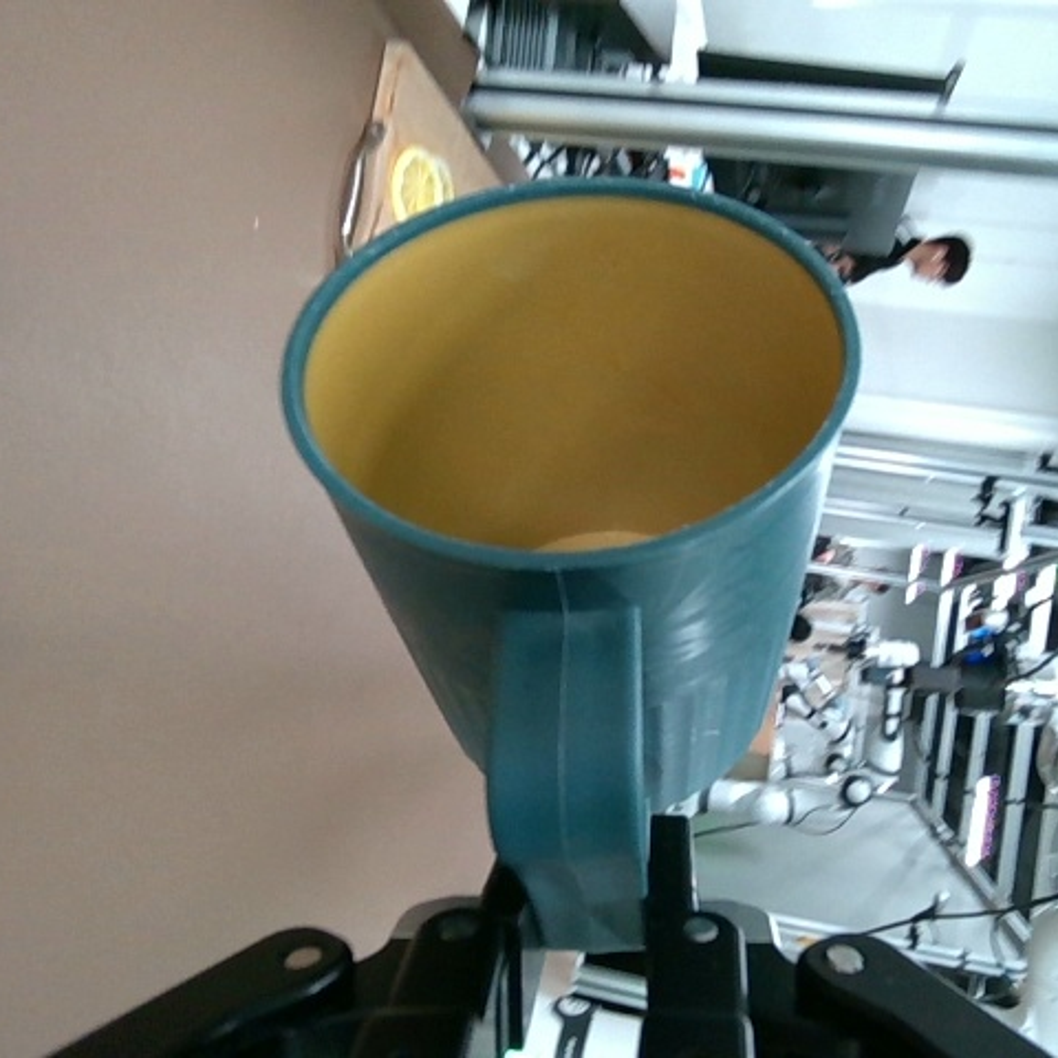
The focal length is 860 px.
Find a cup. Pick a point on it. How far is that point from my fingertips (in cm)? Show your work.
Where the fingertips would meet: pixel (599, 861), depth ≈ 16.4 cm
Cup: pixel (583, 508), depth ≈ 19.8 cm
Forward = object depth - fingertip depth = 19.8 - 16.4 = 3.4 cm
Right of the fingertips ≈ -0.6 cm
Down from the fingertips ≈ -6.9 cm
Distance = sqrt(forward^2 + right^2 + down^2) = sqrt(3.4^2 + (-0.6)^2 + (-6.9)^2) = 7.7 cm
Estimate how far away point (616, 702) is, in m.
0.097
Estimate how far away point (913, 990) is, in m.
0.103
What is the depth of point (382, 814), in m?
0.747
